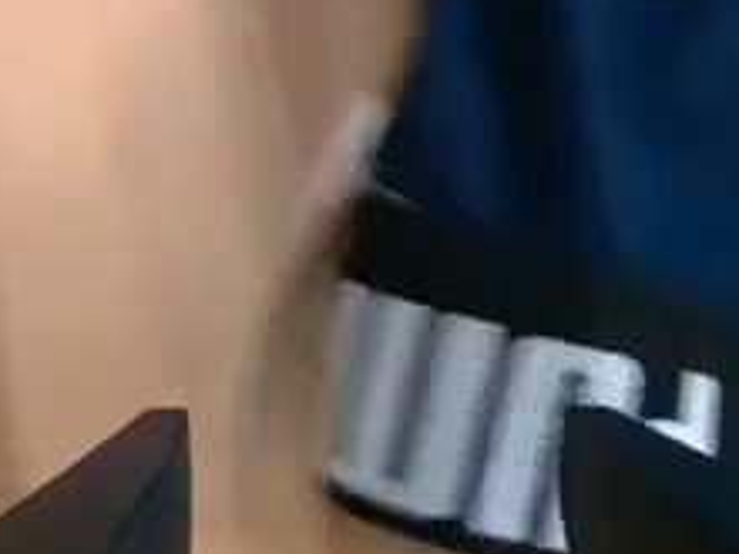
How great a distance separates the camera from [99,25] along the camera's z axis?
157 millimetres

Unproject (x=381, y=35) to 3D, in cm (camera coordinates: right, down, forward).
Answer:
(0.1, -3.6, 16.2)

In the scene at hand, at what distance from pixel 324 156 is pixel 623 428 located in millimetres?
72

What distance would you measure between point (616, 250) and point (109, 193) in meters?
0.072

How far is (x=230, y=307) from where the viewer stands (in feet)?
0.500

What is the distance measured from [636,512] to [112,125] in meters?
0.097

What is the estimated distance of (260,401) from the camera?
151 millimetres

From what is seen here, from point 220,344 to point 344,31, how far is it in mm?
50

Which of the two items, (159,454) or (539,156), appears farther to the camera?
(539,156)

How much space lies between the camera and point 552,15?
163 millimetres

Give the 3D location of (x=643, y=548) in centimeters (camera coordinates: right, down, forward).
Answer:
(2.1, 2.1, 8.7)

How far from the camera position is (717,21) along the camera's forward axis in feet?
0.547

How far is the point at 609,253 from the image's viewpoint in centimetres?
15.6

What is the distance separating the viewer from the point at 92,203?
152 mm

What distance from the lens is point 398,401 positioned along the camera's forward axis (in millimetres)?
151

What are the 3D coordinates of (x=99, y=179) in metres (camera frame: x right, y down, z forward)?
(-0.039, -0.014, 0.153)

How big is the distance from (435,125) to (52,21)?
0.191ft

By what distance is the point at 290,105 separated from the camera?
0.158m

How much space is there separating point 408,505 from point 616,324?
38 millimetres

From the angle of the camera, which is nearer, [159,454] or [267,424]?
[159,454]
